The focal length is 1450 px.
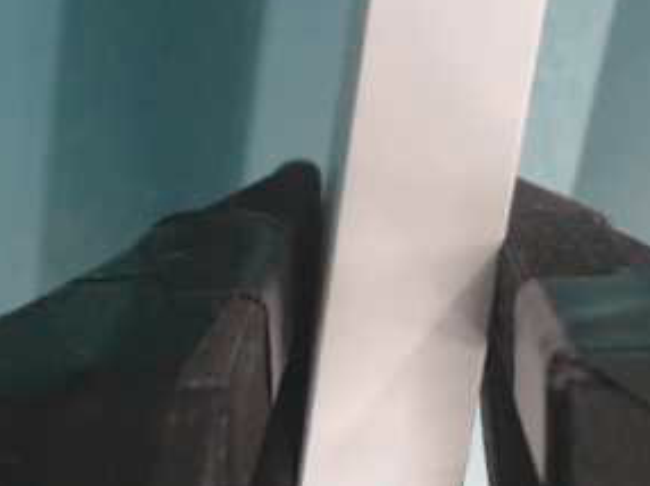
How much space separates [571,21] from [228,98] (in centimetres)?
5.4

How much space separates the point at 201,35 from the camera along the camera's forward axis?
0.221 metres

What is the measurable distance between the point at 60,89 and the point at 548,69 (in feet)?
0.249

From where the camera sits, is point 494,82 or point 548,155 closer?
point 494,82

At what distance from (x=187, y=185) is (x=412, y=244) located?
0.361 ft

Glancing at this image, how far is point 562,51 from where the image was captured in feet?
0.725

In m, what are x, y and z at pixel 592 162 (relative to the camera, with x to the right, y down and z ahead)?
(0.043, -0.013, 0.229)

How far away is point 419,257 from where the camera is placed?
12.5 cm

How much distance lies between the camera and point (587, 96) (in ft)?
0.734

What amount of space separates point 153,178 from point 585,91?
6.9 centimetres

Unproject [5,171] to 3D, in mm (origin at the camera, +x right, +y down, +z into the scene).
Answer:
(-50, -11, 230)

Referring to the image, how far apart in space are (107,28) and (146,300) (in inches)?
5.05

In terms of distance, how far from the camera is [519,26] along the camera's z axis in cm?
11.9

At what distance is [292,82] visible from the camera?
224 mm

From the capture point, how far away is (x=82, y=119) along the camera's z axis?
0.227 meters

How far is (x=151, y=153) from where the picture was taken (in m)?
0.229

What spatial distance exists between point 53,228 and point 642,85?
9.6 cm

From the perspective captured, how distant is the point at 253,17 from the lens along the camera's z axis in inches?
8.67

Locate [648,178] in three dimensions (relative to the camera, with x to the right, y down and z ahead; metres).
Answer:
(0.052, -0.010, 0.230)
